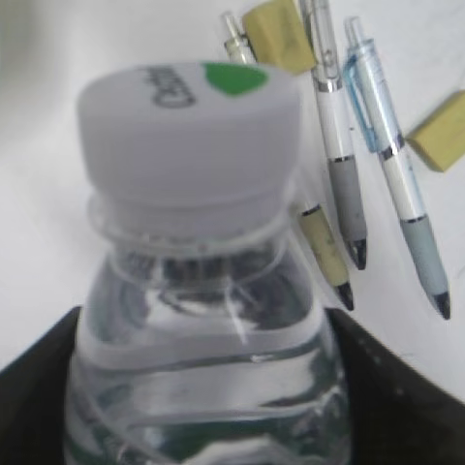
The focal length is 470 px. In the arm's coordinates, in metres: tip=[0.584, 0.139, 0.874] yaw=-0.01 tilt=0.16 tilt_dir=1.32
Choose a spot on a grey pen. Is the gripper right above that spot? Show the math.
Grey pen: pixel (364, 77)
Where the gripper would land: (194, 248)
Error right in the image ~ 0.071 m
Error up in the image ~ 0.075 m
Image right, in the arm's axes = (cos(yaw), sin(yaw)) = (cos(-0.01), sin(-0.01)) = (1.000, -0.010)
Image up, in the arm's axes = (-sin(yaw), cos(yaw)) = (0.010, 1.000)
Move = error right * image right + error up * image up = 0.071 * (1.000, -0.010) + 0.075 * (0.010, 1.000) = (0.072, 0.074) m
New position = tip + move = (0.584, 0.139) + (0.072, 0.074) = (0.656, 0.213) m
Length of the move = sqrt(0.072**2 + 0.074**2) = 0.103 m
Lined up (within 0.02 m)? 0.103 >= 0.02, so no
